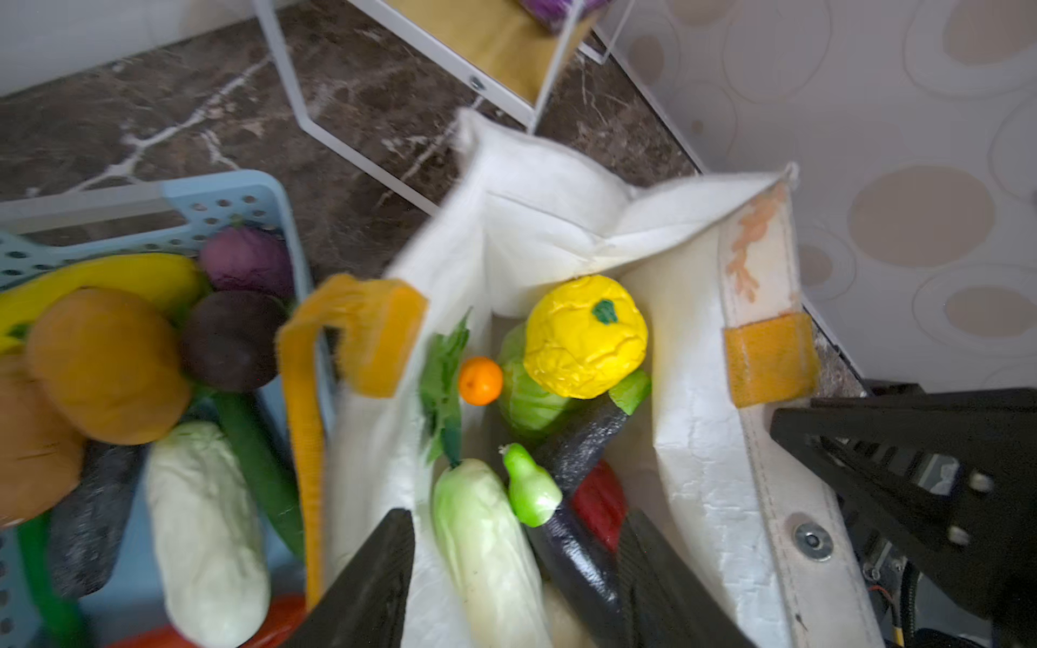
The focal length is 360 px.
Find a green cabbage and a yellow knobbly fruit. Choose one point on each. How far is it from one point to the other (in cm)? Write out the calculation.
Green cabbage: at (531, 408), depth ≈ 24.4 cm
Yellow knobbly fruit: at (585, 327), depth ≈ 19.2 cm
Offset across the image ≈ 5.8 cm
Depth offset = 24.4 - 19.2 = 5.2 cm
Total distance = sqrt(offset across the image^2 + depth offset^2) = sqrt(5.8^2 + 5.2^2) = 7.8 cm
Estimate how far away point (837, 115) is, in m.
0.38
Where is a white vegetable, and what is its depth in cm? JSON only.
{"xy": [207, 532], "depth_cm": 21.2}
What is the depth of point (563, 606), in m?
0.21
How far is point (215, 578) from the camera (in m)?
0.20
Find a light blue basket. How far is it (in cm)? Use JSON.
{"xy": [124, 611], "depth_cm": 23.1}
